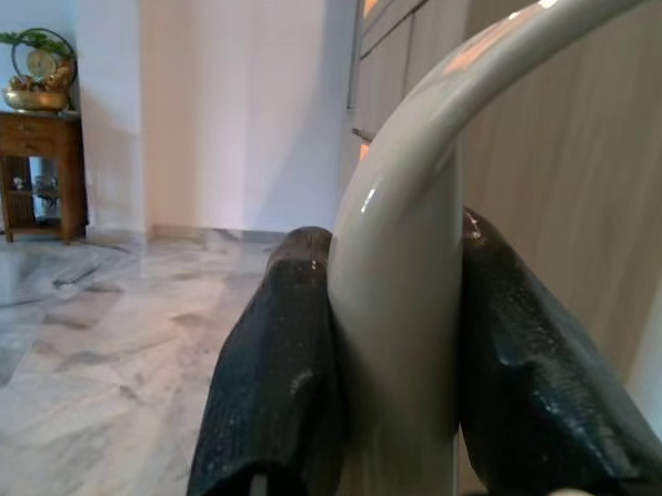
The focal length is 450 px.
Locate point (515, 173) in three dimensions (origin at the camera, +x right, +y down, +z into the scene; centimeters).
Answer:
(31.3, -12.6, 75.6)

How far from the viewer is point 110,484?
3.370 ft

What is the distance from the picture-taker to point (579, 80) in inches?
28.40

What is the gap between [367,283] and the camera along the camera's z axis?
0.210ft

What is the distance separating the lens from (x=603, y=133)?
29.33 inches

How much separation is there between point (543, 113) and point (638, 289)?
0.38 m

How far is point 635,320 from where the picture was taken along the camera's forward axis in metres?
0.84

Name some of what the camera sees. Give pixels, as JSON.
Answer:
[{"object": "dustpan handle", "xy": [405, 263]}]

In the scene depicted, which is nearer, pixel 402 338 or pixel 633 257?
pixel 402 338

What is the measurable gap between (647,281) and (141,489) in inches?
44.61

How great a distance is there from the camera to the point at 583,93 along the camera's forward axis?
2.384ft

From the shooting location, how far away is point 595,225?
0.79 metres

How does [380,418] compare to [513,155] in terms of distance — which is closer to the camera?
[380,418]

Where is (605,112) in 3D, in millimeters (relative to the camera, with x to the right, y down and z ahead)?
(454, -224, 736)

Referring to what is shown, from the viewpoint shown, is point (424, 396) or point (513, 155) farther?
point (513, 155)

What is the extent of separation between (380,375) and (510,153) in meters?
0.76

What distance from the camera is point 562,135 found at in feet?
2.44

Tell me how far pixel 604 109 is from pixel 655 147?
0.11 meters
